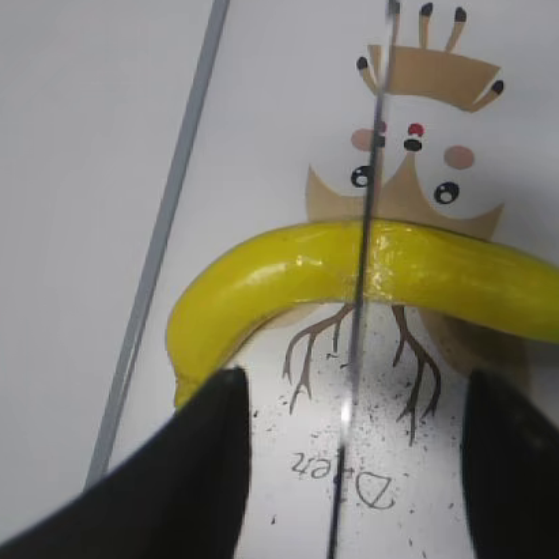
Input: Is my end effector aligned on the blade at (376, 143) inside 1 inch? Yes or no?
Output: yes
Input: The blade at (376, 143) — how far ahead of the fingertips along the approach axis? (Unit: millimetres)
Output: 195
